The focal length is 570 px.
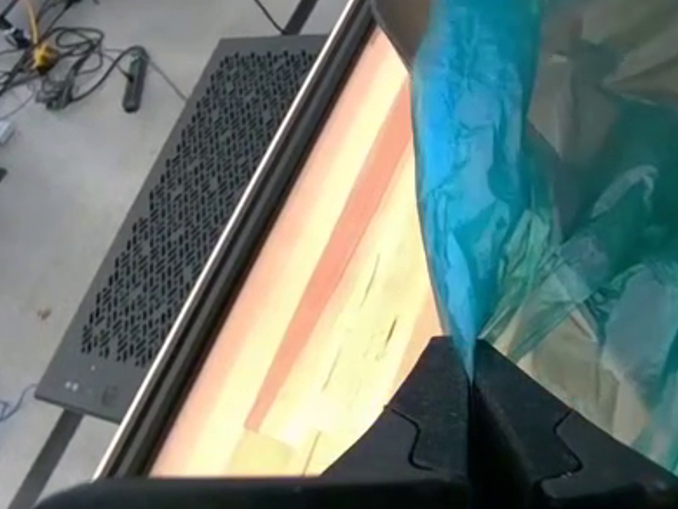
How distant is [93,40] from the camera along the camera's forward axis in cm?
252.9

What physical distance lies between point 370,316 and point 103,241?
1658 mm

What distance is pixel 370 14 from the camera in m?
0.518

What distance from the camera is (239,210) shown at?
17.81 inches

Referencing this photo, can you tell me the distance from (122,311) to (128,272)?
2.25 inches

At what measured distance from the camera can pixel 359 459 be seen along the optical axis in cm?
6.1

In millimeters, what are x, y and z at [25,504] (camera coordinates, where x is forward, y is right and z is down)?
(1495, -773, 624)

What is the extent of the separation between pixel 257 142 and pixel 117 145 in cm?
145.0

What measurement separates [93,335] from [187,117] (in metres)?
0.358

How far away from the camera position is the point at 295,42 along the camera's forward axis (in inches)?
34.98

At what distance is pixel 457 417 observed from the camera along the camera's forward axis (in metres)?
0.070

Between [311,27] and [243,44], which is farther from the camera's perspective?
[311,27]

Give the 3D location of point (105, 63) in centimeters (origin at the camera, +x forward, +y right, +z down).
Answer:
(240.8, -91.6, -75.8)

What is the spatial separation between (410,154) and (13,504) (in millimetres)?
1552

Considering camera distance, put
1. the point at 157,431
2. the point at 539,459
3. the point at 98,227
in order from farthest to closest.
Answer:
the point at 98,227, the point at 157,431, the point at 539,459

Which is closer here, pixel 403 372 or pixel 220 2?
pixel 403 372

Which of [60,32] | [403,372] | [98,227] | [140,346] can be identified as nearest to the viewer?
[403,372]

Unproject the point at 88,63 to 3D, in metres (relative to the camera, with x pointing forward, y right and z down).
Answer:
(2.461, -1.003, -0.772)

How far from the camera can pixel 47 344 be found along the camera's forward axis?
1.739 metres

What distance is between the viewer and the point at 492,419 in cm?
7.4

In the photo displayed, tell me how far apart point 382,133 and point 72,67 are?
2.414 m

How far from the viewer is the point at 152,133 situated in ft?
6.730

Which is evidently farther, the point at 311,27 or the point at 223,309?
the point at 311,27
